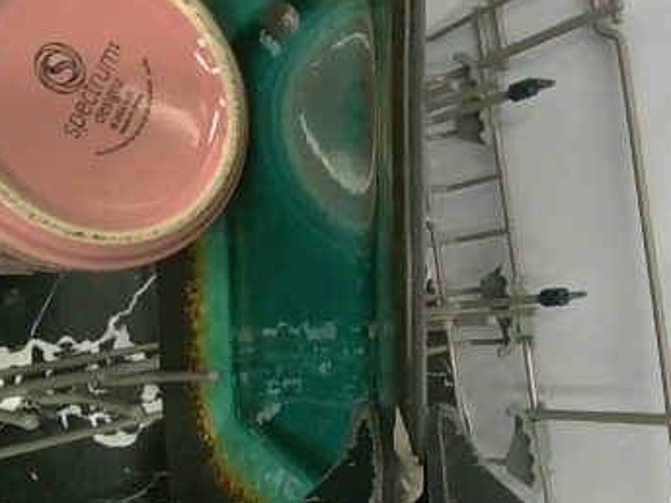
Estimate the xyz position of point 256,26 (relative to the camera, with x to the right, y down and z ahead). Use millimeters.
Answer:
(-20, -59, 211)

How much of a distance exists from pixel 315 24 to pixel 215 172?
0.055 meters

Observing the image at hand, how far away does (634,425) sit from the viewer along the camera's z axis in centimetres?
34.7

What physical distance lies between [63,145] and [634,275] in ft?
0.819

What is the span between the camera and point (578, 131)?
35.1 centimetres

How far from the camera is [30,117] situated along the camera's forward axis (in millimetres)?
192

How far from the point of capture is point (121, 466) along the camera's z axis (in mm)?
346

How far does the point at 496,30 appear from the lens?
37.6 cm

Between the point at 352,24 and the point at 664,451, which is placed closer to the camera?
the point at 352,24

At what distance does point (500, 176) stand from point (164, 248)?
0.735 ft

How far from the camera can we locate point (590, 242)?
0.354m

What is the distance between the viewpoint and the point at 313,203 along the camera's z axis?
18.4cm

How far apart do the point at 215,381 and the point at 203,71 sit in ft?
0.339

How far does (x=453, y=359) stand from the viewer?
426 millimetres

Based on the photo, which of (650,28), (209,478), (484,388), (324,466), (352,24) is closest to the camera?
(352,24)

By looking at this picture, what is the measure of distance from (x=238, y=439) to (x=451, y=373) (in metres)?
0.212

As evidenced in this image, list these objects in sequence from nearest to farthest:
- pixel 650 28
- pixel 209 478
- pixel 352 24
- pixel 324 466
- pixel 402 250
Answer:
pixel 402 250 < pixel 352 24 < pixel 324 466 < pixel 209 478 < pixel 650 28

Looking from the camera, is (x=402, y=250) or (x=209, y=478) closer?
(x=402, y=250)

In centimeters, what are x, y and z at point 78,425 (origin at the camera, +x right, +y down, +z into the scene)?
(-11.0, 7.6, 33.9)

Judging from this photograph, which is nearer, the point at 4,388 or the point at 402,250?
the point at 402,250

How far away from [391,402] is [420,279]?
2.2 cm

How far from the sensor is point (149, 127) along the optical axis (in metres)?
0.207

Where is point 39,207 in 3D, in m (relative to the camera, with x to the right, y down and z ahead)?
(-0.069, -0.010, 0.190)
